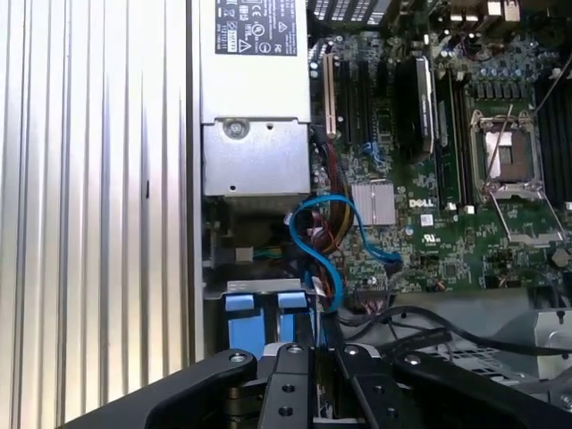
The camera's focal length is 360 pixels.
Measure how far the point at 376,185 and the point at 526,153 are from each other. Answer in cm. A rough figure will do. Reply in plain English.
Close to 18 cm.

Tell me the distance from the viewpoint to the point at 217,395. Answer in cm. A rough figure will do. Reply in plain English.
The depth is 9 cm.

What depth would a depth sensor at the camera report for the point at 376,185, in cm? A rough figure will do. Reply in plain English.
36 cm, roughly.

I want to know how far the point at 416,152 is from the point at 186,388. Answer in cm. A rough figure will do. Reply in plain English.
Roughly 29 cm.

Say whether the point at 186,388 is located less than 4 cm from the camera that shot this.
no

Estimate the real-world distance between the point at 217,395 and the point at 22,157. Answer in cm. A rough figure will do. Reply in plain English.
Estimated: 37 cm.

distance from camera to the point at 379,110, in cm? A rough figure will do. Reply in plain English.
Roughly 37 cm.

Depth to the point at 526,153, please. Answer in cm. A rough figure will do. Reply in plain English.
It's roughly 38 cm from the lens.

